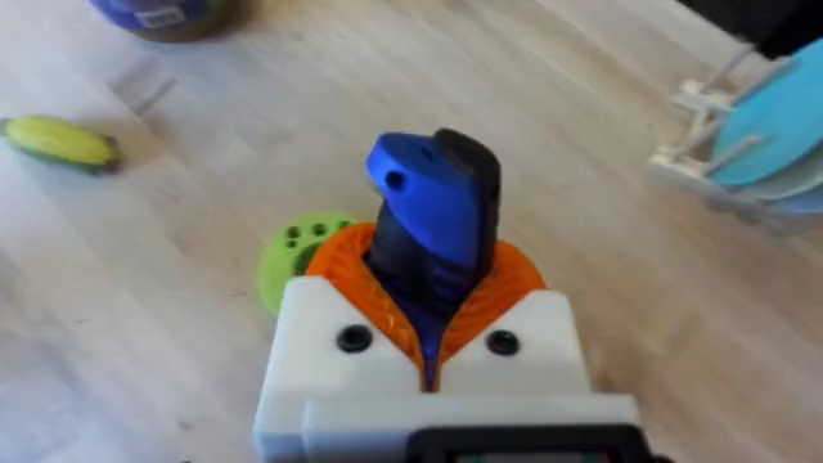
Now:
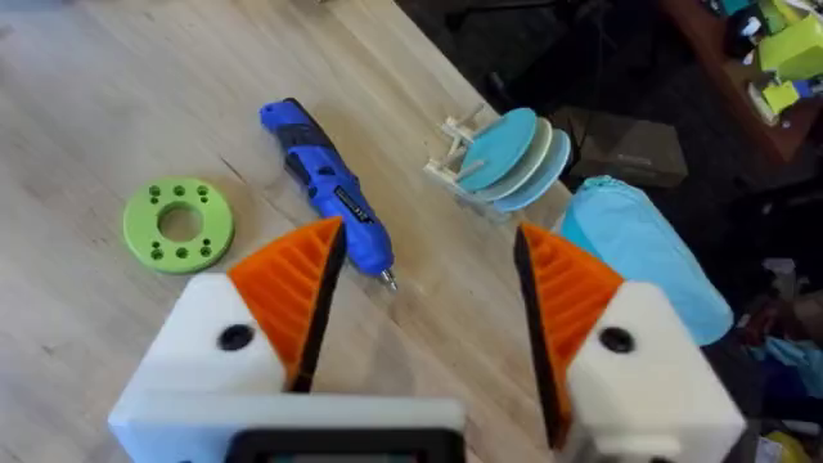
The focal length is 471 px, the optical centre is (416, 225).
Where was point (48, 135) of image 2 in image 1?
[197, 182]
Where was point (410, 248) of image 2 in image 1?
[632, 286]
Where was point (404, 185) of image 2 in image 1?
[613, 195]
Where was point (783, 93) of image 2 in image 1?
out of view
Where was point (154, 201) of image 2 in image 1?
[292, 245]
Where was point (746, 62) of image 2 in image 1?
out of view
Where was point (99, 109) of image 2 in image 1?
[244, 148]
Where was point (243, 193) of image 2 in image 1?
hidden
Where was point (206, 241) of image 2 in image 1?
hidden
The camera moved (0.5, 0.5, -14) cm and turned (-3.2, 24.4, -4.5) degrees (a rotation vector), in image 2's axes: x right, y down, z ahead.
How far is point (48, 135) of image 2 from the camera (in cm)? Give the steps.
In image 1: (197, 182)
Lens distortion: small
Without the rotation = (197, 182) rotated by (3.2, -24.4, 4.5) degrees = (-129, 99)
Shift in x = -129 - 48 = -177 px
Pixels from centre = -129 - 416 = -545 px
Depth = (focal length * move right - pixels from centre * move ahead) / shift = (471 * 0.5 - (-545) * (-14)) / (-177) = (235.5 - 7630) / (-177) = -7394.5 / (-177) = 41.8 cm
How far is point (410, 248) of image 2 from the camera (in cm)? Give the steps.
In image 1: (632, 286)
Lens distortion: small
Without the rotation = (632, 286) rotated by (3.2, -24.4, 4.5) degrees = (414, 262)
Shift in y = 262 - 248 = 14 px
Pixels from centre = 262 - 225 = 37 px
Depth = (focal length * move down - pixels from centre * move ahead) / shift = (471 * 0.5 - 37 * (-14)) / 14 = (235.5 - (-518)) / 14 = 753.5 / 14 = 53.8 cm
